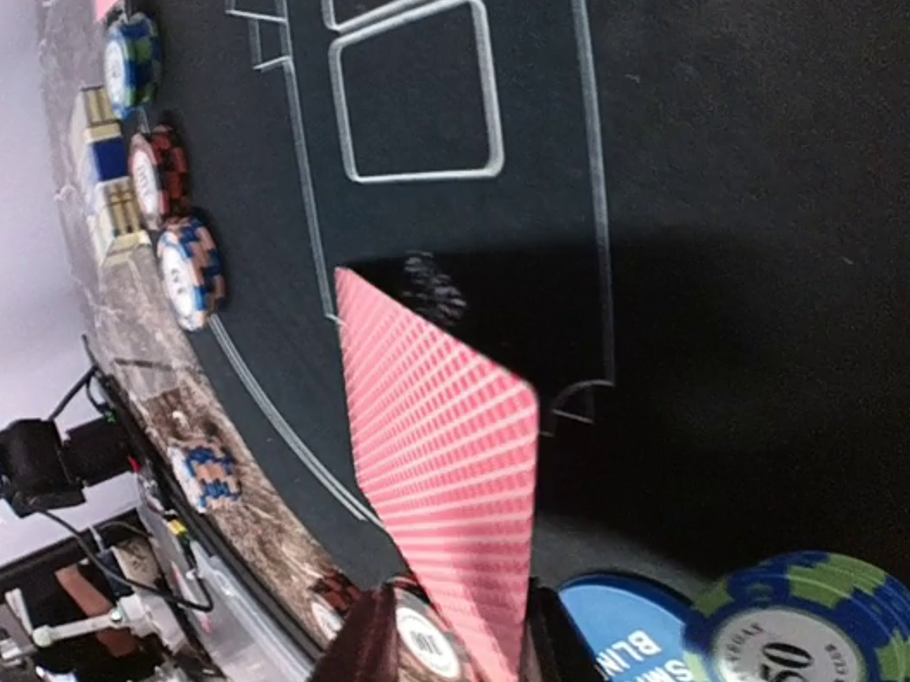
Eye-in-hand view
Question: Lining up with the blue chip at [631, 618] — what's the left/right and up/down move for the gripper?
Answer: right: 3.5 cm / down: 1.3 cm

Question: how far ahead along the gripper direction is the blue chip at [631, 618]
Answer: 0.6 cm

